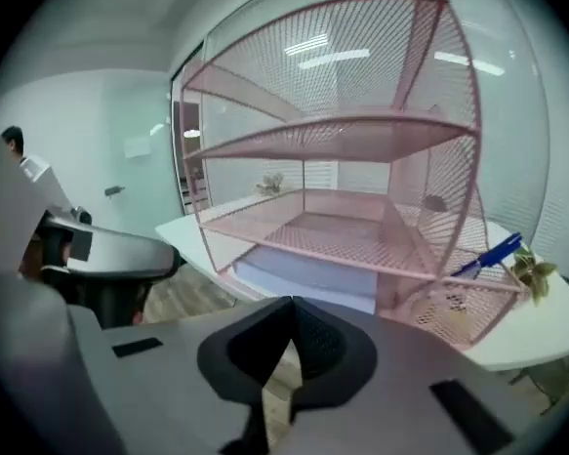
**Find the depth of pixel <269, 285>.**
Looks like 6.7 inches.

**Assess if pixel <258, 296> is at a larger distance from the camera than pixel <272, 183>. Yes or no?**
no

**Depth reading at pixel <332, 186>?**
About 25.0 inches from the camera.

